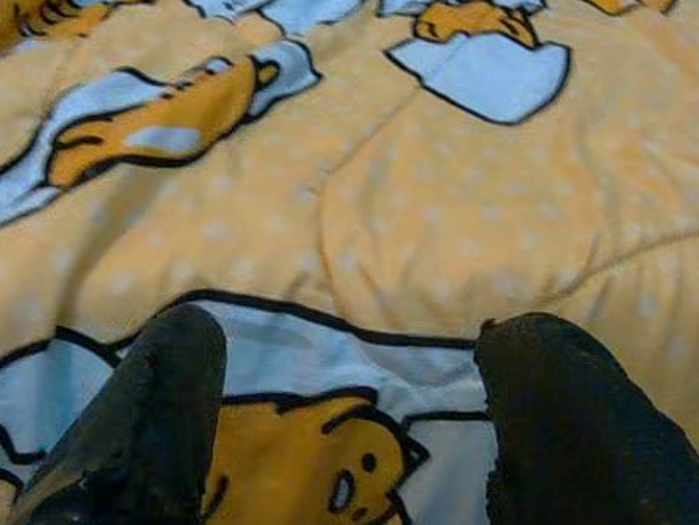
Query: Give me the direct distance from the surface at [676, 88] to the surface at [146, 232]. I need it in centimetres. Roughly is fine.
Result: 37
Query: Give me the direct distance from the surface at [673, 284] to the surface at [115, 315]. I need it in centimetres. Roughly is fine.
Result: 27
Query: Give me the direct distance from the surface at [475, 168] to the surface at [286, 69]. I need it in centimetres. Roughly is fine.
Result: 14
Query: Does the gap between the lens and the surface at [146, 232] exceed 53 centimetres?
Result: No
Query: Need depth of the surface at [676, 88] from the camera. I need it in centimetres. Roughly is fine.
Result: 45
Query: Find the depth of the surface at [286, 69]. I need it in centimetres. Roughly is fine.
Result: 42
